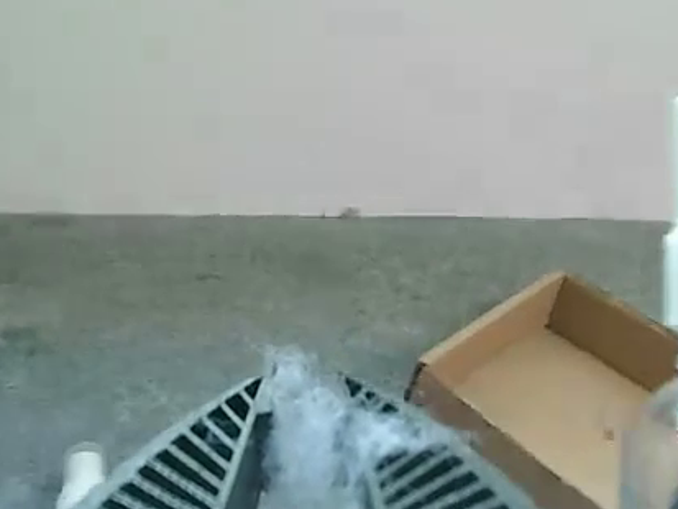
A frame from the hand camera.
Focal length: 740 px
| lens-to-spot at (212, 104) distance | 0.45 m |
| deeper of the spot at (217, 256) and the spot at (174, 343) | the spot at (217, 256) |
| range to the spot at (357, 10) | 0.45 m |
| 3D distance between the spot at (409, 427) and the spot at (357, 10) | 0.38 m |
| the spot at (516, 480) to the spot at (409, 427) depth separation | 0.23 m |
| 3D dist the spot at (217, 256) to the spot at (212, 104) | 0.10 m |
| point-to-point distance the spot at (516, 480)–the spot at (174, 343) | 0.19 m |
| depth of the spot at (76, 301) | 0.42 m |
